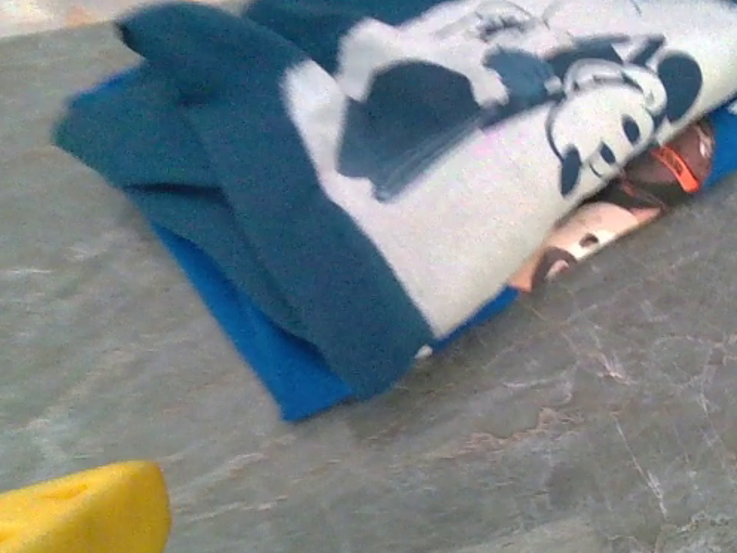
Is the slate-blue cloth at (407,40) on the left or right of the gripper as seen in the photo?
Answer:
left
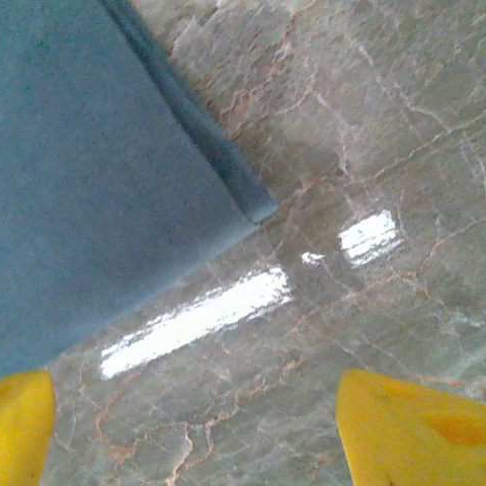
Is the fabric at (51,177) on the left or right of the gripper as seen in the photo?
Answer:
left
